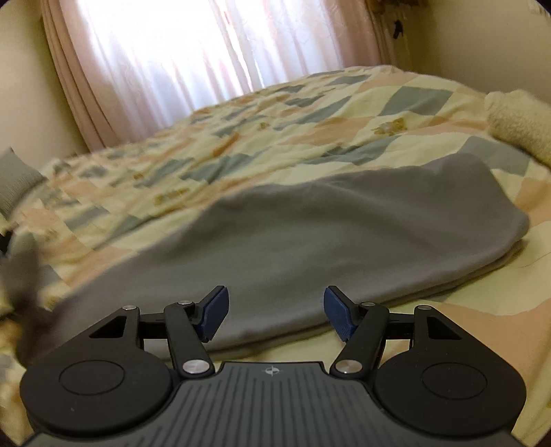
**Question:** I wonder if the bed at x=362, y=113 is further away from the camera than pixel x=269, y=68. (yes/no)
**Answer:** no

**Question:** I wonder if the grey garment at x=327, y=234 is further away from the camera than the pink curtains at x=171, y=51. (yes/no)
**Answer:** no

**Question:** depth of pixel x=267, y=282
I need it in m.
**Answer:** Roughly 0.23 meters from the viewpoint.

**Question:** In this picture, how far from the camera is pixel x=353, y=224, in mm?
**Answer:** I'd estimate 252 millimeters.

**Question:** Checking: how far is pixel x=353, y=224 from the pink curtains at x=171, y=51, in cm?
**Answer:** Roughly 195 centimeters in a straight line.

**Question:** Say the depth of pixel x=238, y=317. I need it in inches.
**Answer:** The camera is 8 inches from pixel x=238, y=317.

